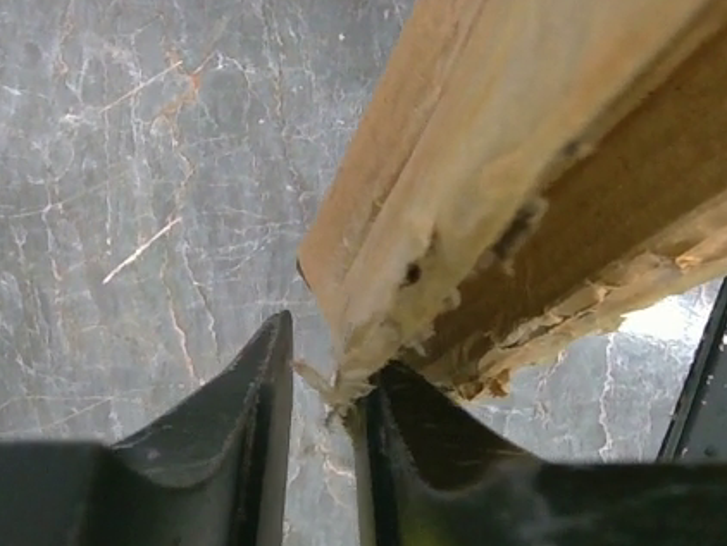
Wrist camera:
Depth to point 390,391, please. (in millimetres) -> 101 mm
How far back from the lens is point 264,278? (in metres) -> 0.389 m
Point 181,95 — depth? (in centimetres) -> 37.3 cm
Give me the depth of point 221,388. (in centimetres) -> 10.0 cm
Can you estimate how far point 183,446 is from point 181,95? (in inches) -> 13.0 in
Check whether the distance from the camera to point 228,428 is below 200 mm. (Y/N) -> Y
